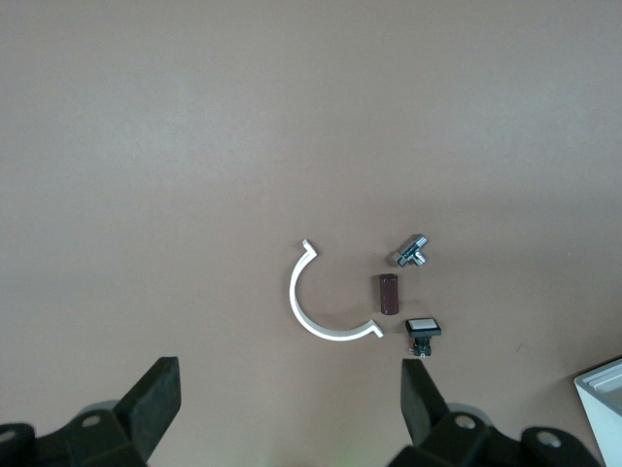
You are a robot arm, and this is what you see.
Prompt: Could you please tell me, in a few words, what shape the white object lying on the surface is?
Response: A curved, C-like arc

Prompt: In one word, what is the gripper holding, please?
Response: Nothing

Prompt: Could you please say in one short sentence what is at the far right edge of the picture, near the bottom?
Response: It appears to be the corner of a white box or tray, only partly in view.

Prompt: you're the gripper. is the brown block at column 391, row 293 less than 59 cm from your fingertips? True or false?
Response: true

